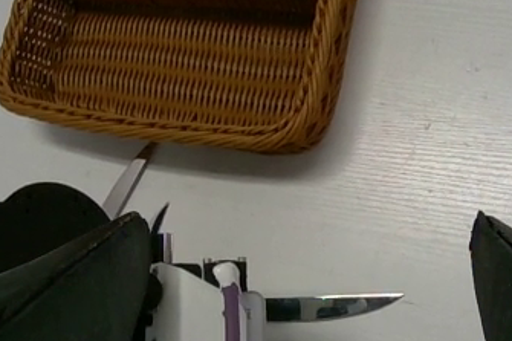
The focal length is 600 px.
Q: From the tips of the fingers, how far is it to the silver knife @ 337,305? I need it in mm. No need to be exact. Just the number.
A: 297
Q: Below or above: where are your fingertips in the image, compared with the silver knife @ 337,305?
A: above
